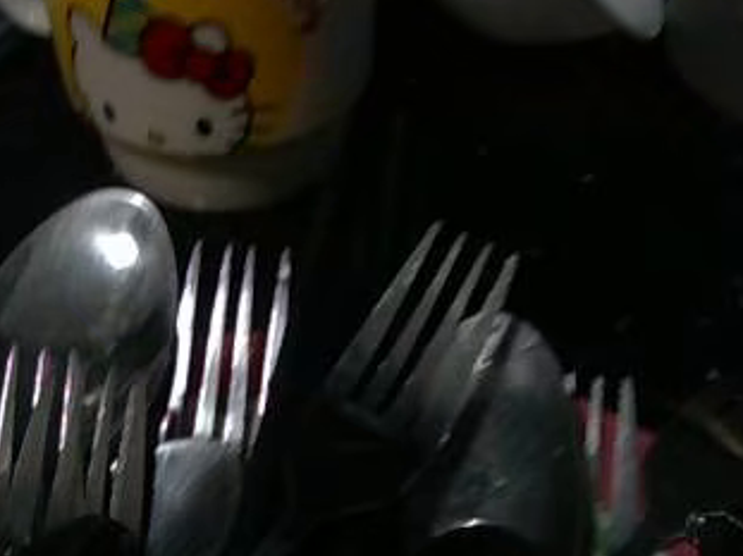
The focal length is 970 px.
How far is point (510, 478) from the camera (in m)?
0.169
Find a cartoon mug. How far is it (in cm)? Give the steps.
Position in the image: (201, 17)
Edge pixels: (51, 29), (371, 29)
Apparent size = 371 - 51 = 320 px
Physical size ≈ 7.4 cm
Depth = focal length · physical size / apparent size = 970 · 7.4 / 320 = 22.4 cm
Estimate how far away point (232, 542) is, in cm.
16.5
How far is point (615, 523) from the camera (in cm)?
17.6
